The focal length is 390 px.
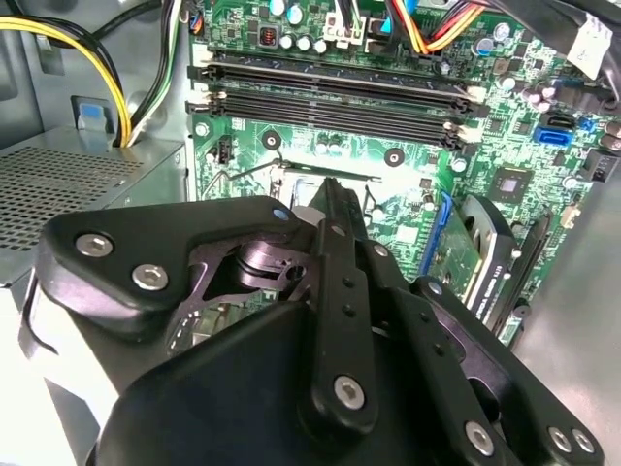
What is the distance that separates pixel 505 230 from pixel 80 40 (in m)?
0.21

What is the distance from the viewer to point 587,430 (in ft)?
0.28

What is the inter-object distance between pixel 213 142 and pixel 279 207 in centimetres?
14.2

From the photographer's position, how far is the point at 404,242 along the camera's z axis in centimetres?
26.2

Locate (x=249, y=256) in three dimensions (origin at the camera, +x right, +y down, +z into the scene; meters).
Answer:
(-0.017, 0.007, 0.110)

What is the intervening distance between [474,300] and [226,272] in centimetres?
13.6

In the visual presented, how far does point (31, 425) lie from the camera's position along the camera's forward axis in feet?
0.54

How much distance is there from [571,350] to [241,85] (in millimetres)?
276

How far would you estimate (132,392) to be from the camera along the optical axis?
5.5cm

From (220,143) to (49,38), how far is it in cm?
11.5

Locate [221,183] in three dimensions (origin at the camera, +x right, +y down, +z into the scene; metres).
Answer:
(-0.058, -0.032, 0.254)

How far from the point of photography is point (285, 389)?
6.7 cm

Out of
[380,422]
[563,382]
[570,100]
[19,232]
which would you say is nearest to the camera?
[380,422]

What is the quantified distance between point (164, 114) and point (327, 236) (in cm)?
17.8

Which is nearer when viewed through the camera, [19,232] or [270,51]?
[19,232]

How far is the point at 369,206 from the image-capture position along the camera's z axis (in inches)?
9.81

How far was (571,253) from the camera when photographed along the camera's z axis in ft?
0.82

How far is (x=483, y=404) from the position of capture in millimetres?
96

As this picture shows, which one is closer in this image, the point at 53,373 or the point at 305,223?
the point at 53,373

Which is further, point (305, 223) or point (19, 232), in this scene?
point (19, 232)

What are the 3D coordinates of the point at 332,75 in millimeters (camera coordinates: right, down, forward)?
(11, -75, 186)

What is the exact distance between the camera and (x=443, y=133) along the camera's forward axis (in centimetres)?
21.5

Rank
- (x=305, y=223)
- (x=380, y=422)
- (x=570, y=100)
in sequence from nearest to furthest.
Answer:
(x=380, y=422) → (x=305, y=223) → (x=570, y=100)
